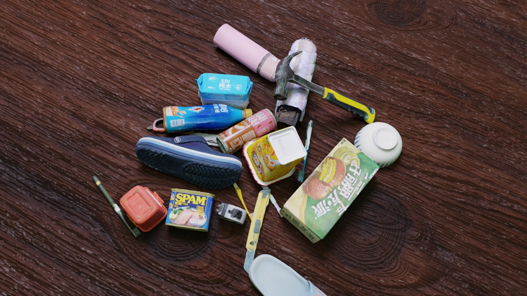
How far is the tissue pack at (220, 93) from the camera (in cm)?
95.3
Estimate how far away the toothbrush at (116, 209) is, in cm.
88.4
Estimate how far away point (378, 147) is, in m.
0.91
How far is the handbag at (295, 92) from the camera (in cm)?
94.6
